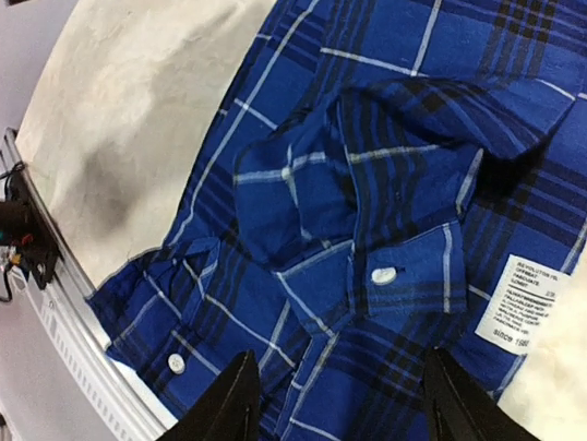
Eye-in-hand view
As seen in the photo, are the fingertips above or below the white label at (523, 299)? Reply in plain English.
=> In the photo, the fingertips are below the white label at (523, 299).
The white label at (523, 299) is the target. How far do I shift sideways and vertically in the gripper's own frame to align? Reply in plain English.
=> Move the gripper 0.096 m to the right and 0.042 m down.
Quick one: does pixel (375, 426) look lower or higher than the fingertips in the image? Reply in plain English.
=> Pixel (375, 426) is lower in the image.
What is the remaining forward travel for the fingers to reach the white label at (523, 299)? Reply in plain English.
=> 0.065 m along the approach axis.
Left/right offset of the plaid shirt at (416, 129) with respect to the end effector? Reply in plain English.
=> That's 0.030 m to the right.
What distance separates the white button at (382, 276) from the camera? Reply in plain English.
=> 0.184 m from the camera.
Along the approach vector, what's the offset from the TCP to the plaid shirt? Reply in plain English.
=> Around 0.072 m to go.
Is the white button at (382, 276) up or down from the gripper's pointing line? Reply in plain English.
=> Shift down.
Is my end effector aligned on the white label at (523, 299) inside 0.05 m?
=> no
